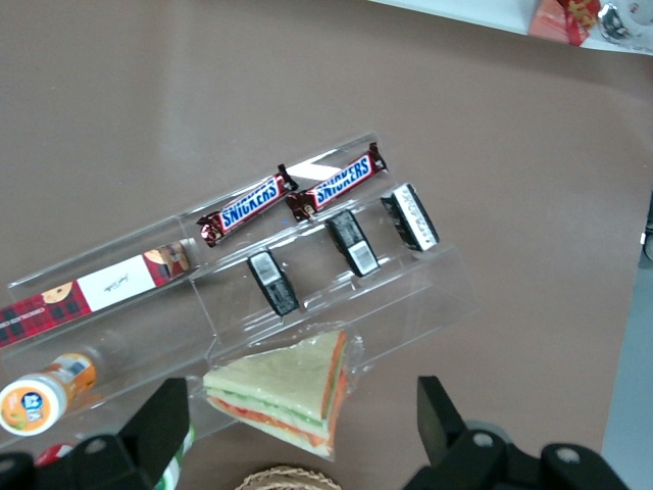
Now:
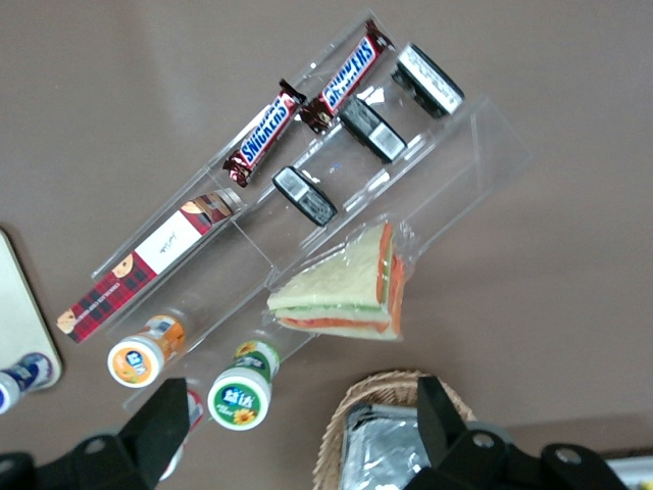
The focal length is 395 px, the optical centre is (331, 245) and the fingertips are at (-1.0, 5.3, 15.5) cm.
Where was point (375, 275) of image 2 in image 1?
[323, 387]
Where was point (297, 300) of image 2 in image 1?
[237, 387]
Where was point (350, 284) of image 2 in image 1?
[297, 389]
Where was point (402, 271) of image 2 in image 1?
[344, 382]
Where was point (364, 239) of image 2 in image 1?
[319, 343]
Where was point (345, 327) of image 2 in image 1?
[278, 428]
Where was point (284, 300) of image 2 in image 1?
[223, 382]
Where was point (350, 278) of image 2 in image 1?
[298, 382]
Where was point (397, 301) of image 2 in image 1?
[334, 415]
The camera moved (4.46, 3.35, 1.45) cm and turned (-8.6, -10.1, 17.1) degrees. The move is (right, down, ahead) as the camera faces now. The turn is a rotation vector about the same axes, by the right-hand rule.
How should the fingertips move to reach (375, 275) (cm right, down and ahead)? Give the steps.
In image 1: (323, 387)
Lens distortion: small
With the camera's turn undone = (323, 387) rotated by (8.6, 10.1, -17.1) degrees = (424, 312)
Disparity in x = 424 - 375 = 49 px
Pixels from centre = 424 - 331 = 93 px
Depth = (focal length × move right - pixels from centre × move ahead) / disparity = (395 × 4.46 - 93 × 1.45) / 49 = (1761.7 - 134.85) / 49 = 1626.85 / 49 = 33.2 cm
Right of the camera = (x - centre x) × depth / focal length = (375 - 331) × 33.2 / 395 = 3.7 cm
Down from the camera = (y - centre y) × depth / focal length = (275 - 245) × 33.2 / 395 = 2.5 cm
From the fingertips = (right, down, depth) - fingertips = (3.7, 2.5, 33.2) - (-1.0, 5.3, 15.5) = (4.7, -2.8, 17.7) cm
Between the fingers? no
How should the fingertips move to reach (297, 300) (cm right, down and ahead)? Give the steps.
In image 1: (237, 387)
Lens distortion: small
With the camera's turn undone = (237, 387) rotated by (8.6, 10.1, -17.1) degrees = (344, 332)
Disparity in x = 344 - 297 = 47 px
Pixels from centre = 344 - 331 = 13 px
Depth = (focal length × move right - pixels from centre × move ahead) / disparity = (395 × 4.46 - 13 × 1.45) / 47 = (1761.7 - 18.85) / 47 = 1742.85 / 47 = 37.1 cm
Right of the camera = (x - centre x) × depth / focal length = (297 - 331) × 37.1 / 395 = -3.2 cm
Down from the camera = (y - centre y) × depth / focal length = (300 - 245) × 37.1 / 395 = 5.2 cm
From the fingertips = (right, down, depth) - fingertips = (-3.2, 5.2, 37.1) - (-1.0, 5.3, 15.5) = (-2.2, -0.1, 21.6) cm
Between the fingers? no
